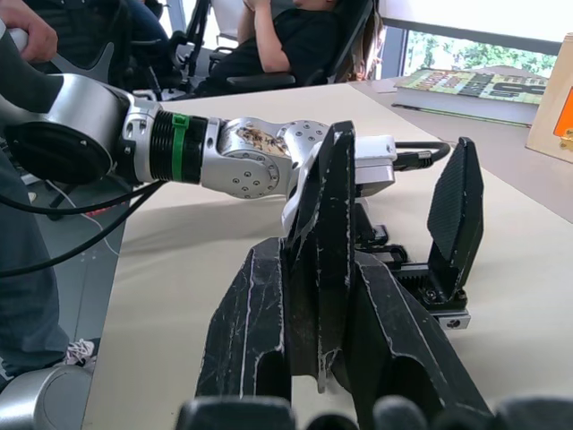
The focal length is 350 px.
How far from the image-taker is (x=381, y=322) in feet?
0.203

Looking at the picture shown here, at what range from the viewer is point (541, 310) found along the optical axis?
0.741 ft

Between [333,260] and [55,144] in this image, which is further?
[55,144]

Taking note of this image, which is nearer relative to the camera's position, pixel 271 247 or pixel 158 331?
pixel 271 247

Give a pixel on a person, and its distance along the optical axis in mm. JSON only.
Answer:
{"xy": [269, 44], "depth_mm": 1206}

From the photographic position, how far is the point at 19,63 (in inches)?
8.95

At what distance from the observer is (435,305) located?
15.0 cm

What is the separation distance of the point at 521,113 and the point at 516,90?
6.3 cm

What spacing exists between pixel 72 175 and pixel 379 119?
430 mm

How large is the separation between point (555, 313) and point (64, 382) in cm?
38.2

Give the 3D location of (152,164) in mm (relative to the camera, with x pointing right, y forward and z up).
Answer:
(-104, 270, 39)

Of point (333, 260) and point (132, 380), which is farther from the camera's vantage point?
point (132, 380)

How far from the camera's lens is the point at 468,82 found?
58.2cm

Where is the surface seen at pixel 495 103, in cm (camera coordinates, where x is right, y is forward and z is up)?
(30.3, 50.8, 16.3)

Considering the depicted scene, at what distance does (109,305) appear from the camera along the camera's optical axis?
10.04 inches

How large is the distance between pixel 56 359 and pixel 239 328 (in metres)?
1.078

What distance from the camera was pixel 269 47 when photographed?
120.7cm

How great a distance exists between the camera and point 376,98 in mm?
639
